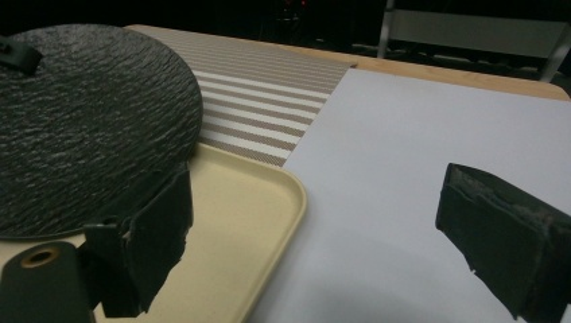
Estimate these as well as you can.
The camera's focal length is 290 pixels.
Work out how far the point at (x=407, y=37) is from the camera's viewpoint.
152.5 cm

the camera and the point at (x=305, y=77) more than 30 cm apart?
Yes

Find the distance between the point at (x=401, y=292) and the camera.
16.4 cm

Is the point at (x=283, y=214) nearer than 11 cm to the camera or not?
No

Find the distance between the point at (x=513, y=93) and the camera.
35.9 cm

